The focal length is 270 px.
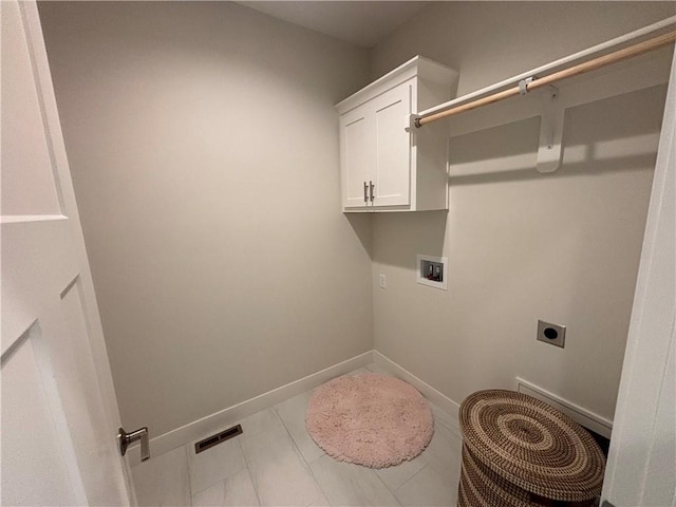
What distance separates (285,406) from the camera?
79.2 inches

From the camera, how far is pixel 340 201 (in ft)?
6.97

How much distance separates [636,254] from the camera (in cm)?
104

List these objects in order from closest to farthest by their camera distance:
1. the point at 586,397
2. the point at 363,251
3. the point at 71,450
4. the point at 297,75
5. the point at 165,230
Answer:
the point at 71,450, the point at 586,397, the point at 165,230, the point at 297,75, the point at 363,251

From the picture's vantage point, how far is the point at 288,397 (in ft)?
6.85

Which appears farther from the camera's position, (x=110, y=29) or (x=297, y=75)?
(x=297, y=75)

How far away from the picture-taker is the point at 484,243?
5.00 ft

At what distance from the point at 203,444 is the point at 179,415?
237 mm

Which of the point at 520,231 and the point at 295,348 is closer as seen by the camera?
the point at 520,231

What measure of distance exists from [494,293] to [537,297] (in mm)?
206

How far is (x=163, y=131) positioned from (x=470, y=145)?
67.1 inches

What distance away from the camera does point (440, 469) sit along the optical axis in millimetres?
1484

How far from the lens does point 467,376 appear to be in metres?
1.73

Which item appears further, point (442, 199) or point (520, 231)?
point (442, 199)

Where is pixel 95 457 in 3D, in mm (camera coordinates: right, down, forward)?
(-448, 378, 500)

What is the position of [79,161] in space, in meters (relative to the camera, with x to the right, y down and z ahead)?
(-1.26, -0.45, 1.32)

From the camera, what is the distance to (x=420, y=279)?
1.93 metres

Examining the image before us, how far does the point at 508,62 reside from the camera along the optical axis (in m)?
1.32

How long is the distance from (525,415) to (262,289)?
5.22 feet

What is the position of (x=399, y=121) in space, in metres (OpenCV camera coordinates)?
(0.35, -0.75, 1.54)

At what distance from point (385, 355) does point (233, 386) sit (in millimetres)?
1248

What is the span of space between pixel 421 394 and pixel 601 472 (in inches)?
47.3

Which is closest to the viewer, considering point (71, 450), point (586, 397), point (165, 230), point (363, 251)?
point (71, 450)
